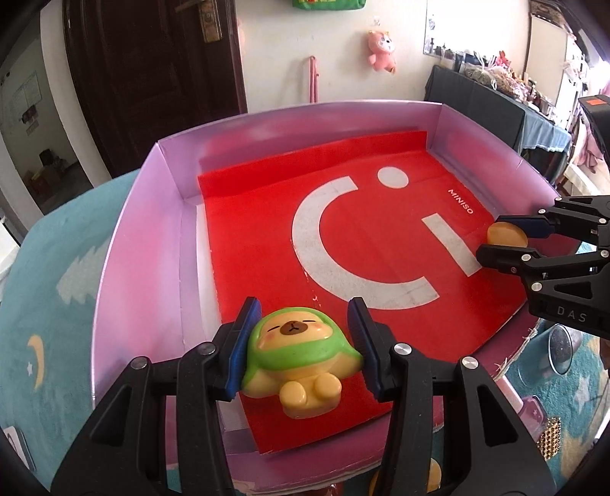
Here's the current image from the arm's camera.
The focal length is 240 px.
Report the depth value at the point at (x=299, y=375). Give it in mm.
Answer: 69 millimetres, roughly.
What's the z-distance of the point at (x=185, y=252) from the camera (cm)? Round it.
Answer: The camera is 17 centimetres from the point at (x=185, y=252).
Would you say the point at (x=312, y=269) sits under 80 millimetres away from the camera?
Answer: no
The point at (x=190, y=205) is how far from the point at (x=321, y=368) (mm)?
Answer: Somewhere around 186 millimetres.
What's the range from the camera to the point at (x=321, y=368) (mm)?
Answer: 71 millimetres from the camera.
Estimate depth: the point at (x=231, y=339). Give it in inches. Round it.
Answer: It's about 3 inches away.
